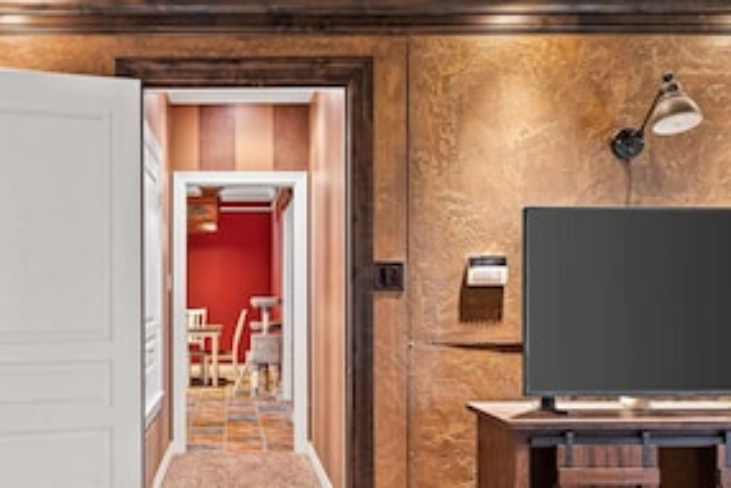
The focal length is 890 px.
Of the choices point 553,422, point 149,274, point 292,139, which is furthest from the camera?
point 292,139

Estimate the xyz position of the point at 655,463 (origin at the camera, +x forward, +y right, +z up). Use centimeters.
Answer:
(307, 94, -73)

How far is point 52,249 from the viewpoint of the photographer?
3.24 metres

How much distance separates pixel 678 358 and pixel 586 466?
53cm

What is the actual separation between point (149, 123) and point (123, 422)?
229 cm

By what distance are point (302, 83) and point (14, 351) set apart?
61.3 inches

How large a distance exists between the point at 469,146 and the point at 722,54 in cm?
108

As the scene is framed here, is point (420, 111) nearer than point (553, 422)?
No

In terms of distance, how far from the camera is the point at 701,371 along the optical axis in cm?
327

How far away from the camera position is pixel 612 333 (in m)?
3.23

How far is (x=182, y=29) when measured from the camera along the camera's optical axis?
3.58 meters

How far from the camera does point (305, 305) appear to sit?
23.2ft

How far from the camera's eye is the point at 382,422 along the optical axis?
3.61 m

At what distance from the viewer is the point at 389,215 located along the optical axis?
11.9 ft

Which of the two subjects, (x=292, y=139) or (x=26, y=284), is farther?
(x=292, y=139)

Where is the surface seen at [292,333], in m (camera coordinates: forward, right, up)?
(7.77, -0.66, -0.79)

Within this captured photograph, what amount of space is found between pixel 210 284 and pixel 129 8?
10.2 m

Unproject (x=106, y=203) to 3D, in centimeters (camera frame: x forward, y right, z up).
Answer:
(335, -101, 16)

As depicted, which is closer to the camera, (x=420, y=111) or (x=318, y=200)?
(x=420, y=111)

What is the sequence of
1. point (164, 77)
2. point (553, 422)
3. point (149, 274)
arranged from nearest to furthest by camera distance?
1. point (553, 422)
2. point (164, 77)
3. point (149, 274)

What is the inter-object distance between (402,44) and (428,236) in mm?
777

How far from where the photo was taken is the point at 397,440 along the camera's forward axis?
3.62m

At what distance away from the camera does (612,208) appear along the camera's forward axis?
3472mm
